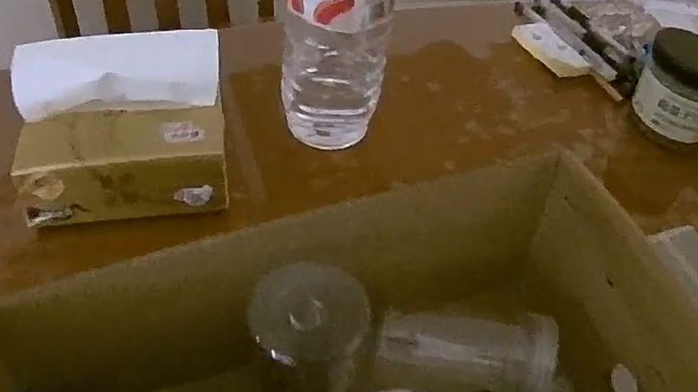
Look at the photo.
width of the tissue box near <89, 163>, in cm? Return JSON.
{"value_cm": 6.8}
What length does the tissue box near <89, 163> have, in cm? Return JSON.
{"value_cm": 12.9}
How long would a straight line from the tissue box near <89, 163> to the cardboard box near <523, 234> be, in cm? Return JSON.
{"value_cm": 24.8}
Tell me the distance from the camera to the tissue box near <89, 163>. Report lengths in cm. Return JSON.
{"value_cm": 37.9}
